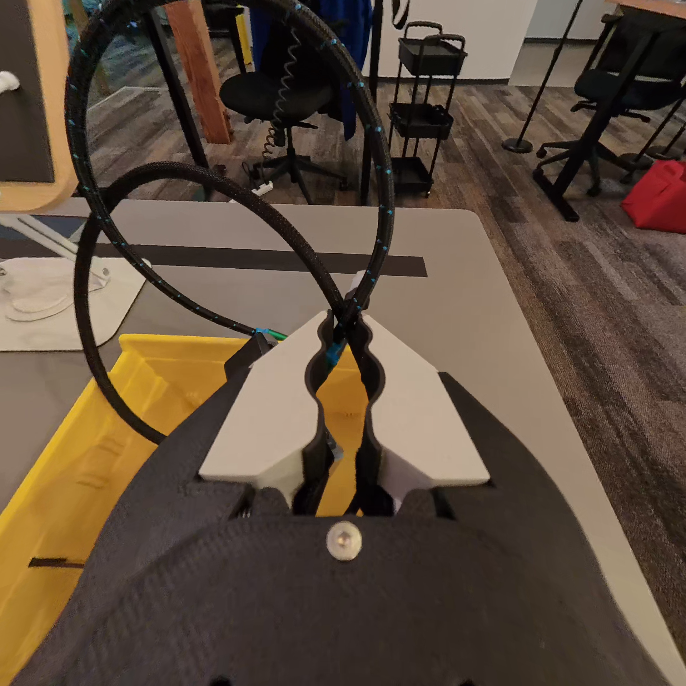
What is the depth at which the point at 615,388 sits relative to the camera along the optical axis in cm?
109.5

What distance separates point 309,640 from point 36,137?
0.361 meters

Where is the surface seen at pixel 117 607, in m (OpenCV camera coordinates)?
(-0.033, 0.039, 0.042)

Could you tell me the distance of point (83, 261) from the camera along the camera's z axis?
14.1 cm

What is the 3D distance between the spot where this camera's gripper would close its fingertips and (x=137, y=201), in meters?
0.597

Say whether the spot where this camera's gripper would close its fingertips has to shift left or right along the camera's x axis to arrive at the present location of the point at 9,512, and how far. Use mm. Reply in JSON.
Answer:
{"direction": "left", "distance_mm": 179}

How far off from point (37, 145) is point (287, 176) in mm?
2098

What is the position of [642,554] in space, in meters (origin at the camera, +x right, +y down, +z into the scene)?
(0.824, 0.581, 0.792)

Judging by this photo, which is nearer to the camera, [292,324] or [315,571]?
[315,571]

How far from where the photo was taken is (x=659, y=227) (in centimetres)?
172.0

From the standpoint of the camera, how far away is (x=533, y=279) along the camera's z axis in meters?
1.455

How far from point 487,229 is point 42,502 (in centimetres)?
201.5

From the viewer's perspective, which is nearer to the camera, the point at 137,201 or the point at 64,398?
the point at 64,398

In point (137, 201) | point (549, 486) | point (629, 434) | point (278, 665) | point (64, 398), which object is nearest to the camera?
point (278, 665)

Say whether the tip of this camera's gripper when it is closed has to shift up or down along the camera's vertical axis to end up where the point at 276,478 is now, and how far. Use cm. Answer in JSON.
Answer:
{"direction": "down", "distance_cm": 4.6}

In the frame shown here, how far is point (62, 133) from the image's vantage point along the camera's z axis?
0.227 m

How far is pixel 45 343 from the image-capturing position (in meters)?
0.339

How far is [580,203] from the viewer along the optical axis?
1.909 m

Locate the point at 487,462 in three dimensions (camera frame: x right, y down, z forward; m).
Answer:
(0.034, 0.028, 0.067)

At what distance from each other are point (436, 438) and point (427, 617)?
0.036m

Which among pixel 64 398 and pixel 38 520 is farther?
pixel 64 398

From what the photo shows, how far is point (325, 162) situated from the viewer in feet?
7.283

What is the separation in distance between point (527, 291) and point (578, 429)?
2.254ft

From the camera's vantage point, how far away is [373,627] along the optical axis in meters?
0.041

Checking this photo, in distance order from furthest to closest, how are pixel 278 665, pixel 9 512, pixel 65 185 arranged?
1. pixel 65 185
2. pixel 9 512
3. pixel 278 665

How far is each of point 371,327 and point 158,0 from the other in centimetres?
12.6

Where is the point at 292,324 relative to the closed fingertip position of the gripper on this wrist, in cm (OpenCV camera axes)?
(-6.5, -0.9, 21.7)
